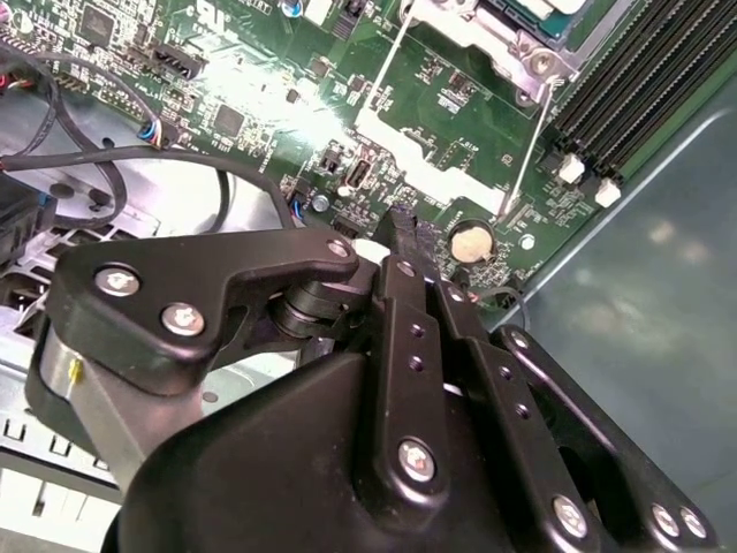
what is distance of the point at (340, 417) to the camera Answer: 7.3 centimeters
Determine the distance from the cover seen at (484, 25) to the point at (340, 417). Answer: 15.4 centimeters
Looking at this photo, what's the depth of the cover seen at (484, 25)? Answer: 16.5 centimeters
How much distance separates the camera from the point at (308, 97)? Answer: 18.8 centimeters
